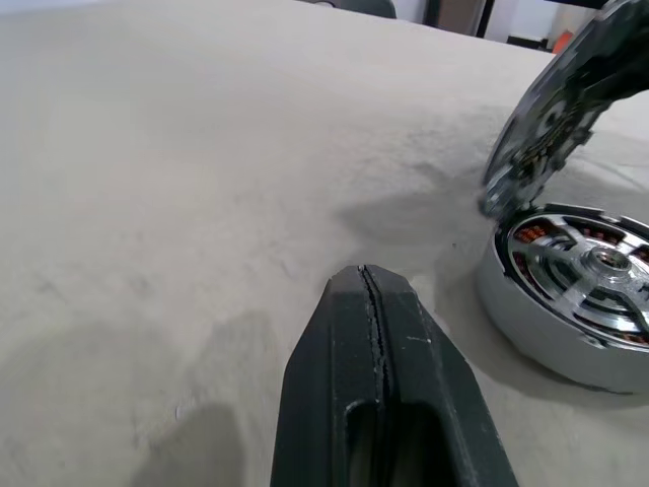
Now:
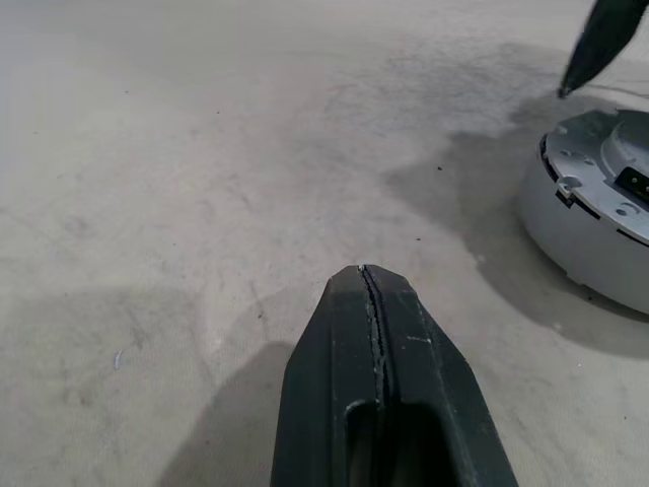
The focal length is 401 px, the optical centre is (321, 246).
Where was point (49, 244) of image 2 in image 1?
[116, 300]
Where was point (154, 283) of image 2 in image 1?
[207, 341]
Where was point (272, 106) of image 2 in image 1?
[305, 176]
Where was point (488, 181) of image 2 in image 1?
hidden
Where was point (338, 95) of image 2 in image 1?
[363, 169]
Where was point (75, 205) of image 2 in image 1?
[137, 264]
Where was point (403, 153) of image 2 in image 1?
[421, 228]
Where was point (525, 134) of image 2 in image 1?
hidden
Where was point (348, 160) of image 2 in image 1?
[373, 233]
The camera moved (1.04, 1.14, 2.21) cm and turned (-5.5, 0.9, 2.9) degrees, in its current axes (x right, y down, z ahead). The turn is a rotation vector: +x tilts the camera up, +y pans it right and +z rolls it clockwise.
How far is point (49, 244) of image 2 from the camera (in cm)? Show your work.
In image 1: (116, 300)
Lens distortion: small
With the camera's turn undone = (116, 300) rotated by (5.5, -0.9, -2.9) degrees = (112, 272)
Parallax in x = 112 - 49 = 63 px
Pixels from centre = 112 - 321 = -209 px
Depth = (focal length * move right - pixels from centre * move ahead) / parallax = (401 * 1.04 - (-209) * 2.21) / 63 = (417.04 - (-461.89)) / 63 = 878.93 / 63 = 14.0 cm
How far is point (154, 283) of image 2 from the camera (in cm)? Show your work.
In image 1: (207, 341)
Lens distortion: small
With the camera's turn undone = (207, 341) rotated by (5.5, -0.9, -2.9) degrees = (206, 307)
Parallax in x = 206 - 154 = 52 px
Pixels from centre = 206 - 321 = -115 px
Depth = (focal length * move right - pixels from centre * move ahead) / parallax = (401 * 1.04 - (-115) * 2.21) / 52 = (417.04 - (-254.15)) / 52 = 671.19 / 52 = 12.9 cm
